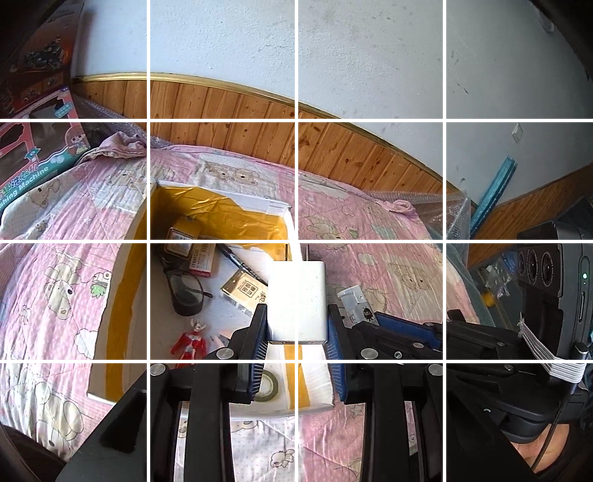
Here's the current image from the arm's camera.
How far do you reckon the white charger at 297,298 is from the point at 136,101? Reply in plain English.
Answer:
Somewhere around 74.9 cm.
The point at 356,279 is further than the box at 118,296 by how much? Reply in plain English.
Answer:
Roughly 29.9 cm farther from the camera.
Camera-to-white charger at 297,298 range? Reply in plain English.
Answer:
10.9 cm from the camera.
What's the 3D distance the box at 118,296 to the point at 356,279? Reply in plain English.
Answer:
Estimated: 45.2 cm.
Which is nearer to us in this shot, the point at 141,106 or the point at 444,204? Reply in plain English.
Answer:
The point at 141,106 is closer to the camera.
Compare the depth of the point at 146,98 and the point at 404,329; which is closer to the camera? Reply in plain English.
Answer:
The point at 404,329, I think.
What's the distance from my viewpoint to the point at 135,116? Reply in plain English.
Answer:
Its depth is about 47.6 cm.
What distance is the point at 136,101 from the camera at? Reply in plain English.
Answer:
It's 44.1 cm away.
